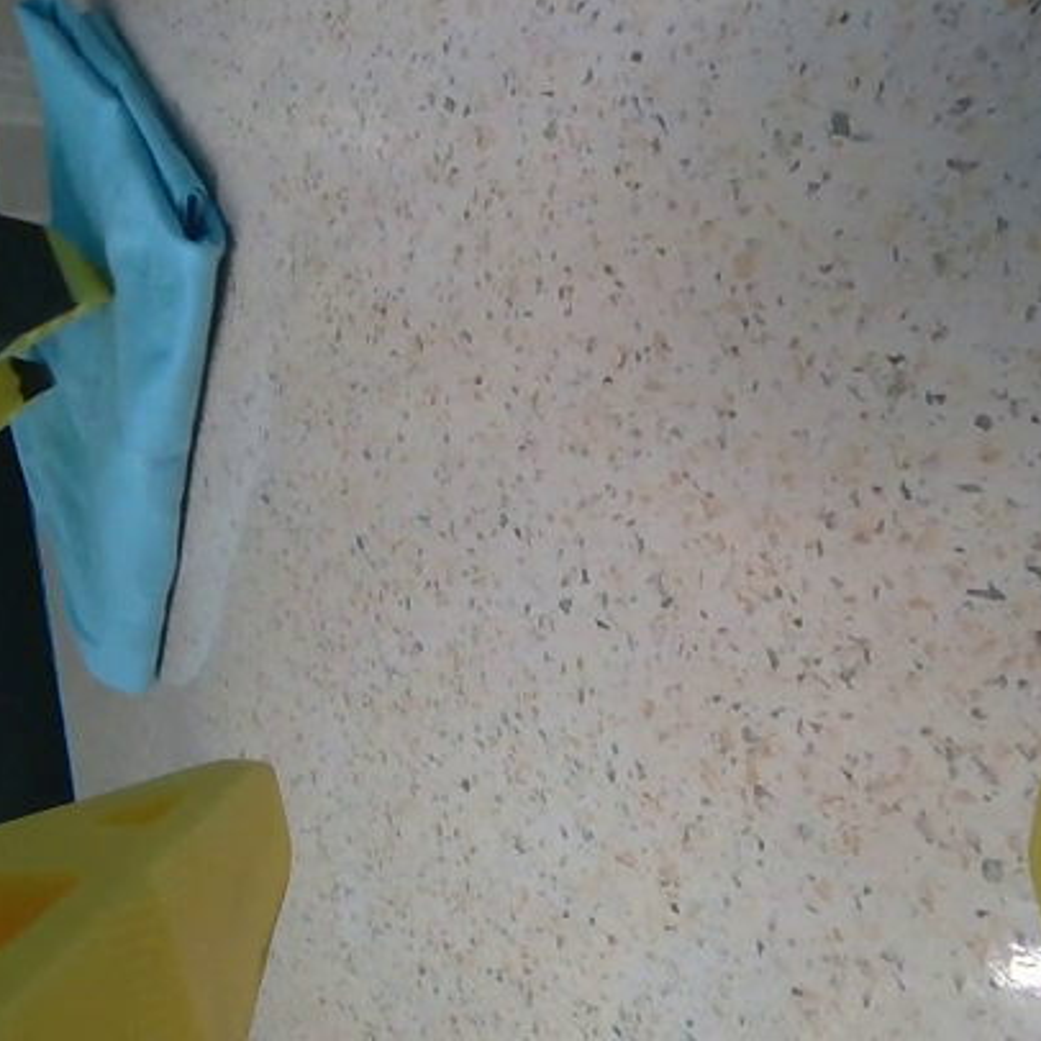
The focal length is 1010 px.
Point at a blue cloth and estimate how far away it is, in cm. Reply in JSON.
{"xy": [129, 232], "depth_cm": 35.7}
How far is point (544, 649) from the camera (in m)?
0.21
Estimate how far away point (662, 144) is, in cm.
17.2
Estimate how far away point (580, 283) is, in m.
0.19
